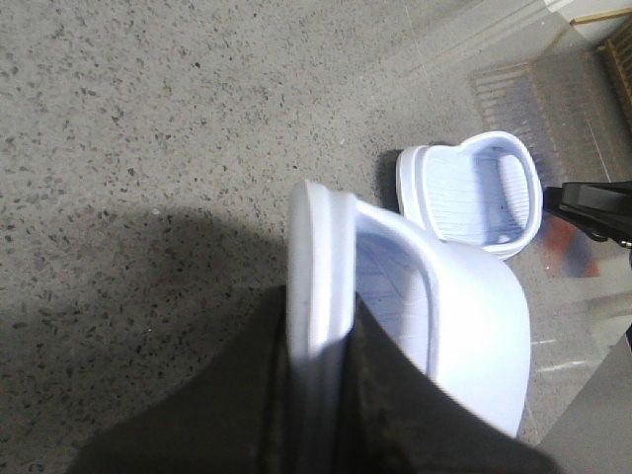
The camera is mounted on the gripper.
[request] what is distance of the spot at column 344, row 409 to the camera
Round it.
[reply] Roughly 9 cm from the viewpoint.
[request] Find the distance between the spot at column 265, row 34 and the camera. Round it.
[reply] I'd say 29 cm.
[request] What's the camera depth reading for the spot at column 108, row 177? Round it.
[reply] 19 cm, roughly.
[request] Tell me the distance from the camera to the spot at column 127, row 236. Round it.
[reply] Roughly 18 cm.
[request] Given 8 cm, is the spot at column 255, row 426 nearer the camera than that? True or false?
[reply] True
[request] The spot at column 51, row 370 or the spot at column 376, row 48: which one is farther away from the camera?
[reply] Probably the spot at column 376, row 48.
